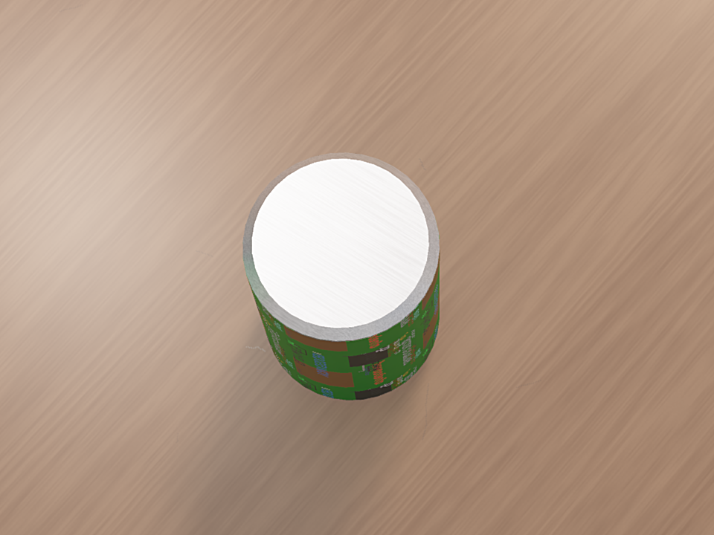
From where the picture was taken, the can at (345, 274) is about 28.7 in away.
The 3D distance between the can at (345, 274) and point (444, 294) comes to 4.7 in.
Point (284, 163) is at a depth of 33.8 in.
